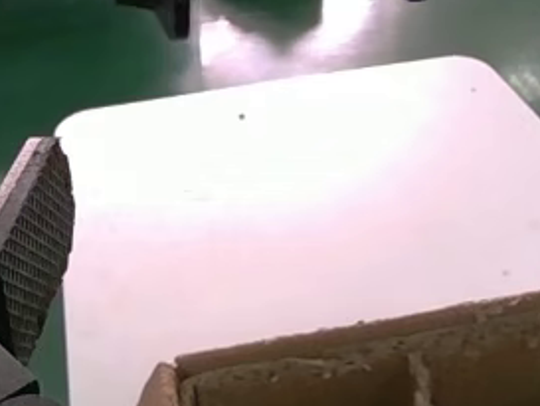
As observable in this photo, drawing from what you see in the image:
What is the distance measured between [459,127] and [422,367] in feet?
2.145

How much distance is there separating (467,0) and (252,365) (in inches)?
114.34

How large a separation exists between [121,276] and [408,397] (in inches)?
19.10

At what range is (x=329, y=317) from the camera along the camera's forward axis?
79.9 cm

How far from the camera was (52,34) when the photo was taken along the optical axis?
2.965 meters

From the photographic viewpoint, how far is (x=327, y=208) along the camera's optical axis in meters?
0.922

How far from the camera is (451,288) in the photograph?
0.822 metres

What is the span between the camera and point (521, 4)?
3.064 meters

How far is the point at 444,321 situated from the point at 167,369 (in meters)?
0.132

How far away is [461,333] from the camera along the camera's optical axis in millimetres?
420

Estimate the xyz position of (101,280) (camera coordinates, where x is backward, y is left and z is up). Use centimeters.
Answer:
(-85.8, 16.4, -7.4)

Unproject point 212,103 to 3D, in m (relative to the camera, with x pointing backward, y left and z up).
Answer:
(-1.087, 0.072, 0.127)

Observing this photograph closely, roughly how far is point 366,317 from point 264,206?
0.625 feet

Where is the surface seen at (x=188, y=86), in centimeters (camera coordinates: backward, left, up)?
(-267.6, 25.1, 36.7)

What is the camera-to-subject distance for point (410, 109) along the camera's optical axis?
3.475 feet

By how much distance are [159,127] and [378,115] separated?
10.56 inches

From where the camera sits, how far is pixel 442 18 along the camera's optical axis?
298.6 cm

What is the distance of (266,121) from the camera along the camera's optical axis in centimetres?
105.2
